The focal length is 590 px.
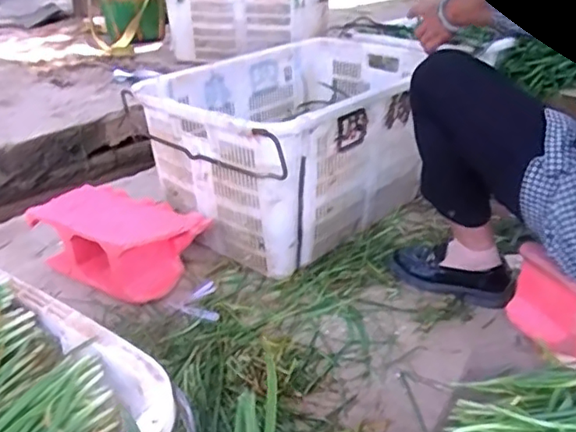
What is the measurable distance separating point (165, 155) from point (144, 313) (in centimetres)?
35.4

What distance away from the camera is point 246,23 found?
2.29 meters

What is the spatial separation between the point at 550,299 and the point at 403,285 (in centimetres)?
29.4

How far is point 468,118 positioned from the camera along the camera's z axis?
1039 millimetres

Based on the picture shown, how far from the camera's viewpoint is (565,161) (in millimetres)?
863

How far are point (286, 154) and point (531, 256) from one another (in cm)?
45.6

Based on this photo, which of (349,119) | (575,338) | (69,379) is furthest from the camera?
(349,119)

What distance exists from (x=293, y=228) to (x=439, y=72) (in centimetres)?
40.8

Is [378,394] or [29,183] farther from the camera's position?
[29,183]

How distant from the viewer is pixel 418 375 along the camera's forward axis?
1.00 meters

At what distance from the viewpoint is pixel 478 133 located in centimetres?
104.8

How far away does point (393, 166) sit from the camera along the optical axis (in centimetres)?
135.8

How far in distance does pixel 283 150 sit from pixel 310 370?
385 millimetres

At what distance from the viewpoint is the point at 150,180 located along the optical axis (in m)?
1.69

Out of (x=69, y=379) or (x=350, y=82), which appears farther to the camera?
(x=350, y=82)

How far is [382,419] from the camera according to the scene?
3.030 feet

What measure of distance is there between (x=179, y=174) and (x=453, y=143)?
0.59 m

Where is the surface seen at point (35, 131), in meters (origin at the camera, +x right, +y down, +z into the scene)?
(-0.805, -0.270, 1.894)

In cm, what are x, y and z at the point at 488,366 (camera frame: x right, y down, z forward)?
(24.2, 18.3, 71.9)

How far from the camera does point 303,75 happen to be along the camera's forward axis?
1667mm

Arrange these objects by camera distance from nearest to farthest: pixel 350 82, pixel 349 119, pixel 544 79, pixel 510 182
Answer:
1. pixel 510 182
2. pixel 349 119
3. pixel 544 79
4. pixel 350 82

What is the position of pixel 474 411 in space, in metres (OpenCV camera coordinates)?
(0.192, 0.201, 0.611)

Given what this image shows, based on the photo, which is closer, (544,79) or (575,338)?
(575,338)
